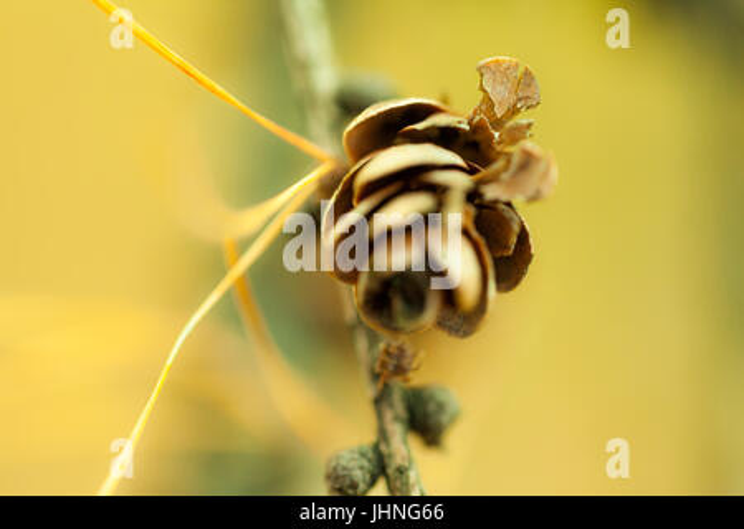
Operator: The length of the pine cone at x=445, y=184 is what? Answer in metres.
Robot: 0.026 meters
Operator: is the pine cone at x=445, y=184 over 0.04 meters wide
True or false?
Robot: false
Operator: Range to the pine cone at x=445, y=184? Answer in metres.
Robot: 0.090 meters
